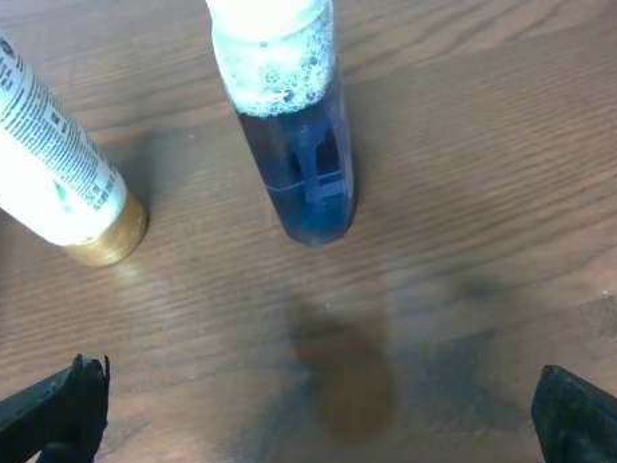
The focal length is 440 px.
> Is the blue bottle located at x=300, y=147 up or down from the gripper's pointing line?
up
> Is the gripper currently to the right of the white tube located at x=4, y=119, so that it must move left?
yes
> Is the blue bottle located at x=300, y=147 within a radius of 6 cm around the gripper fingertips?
no
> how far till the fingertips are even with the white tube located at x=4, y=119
roughly 9.3 cm
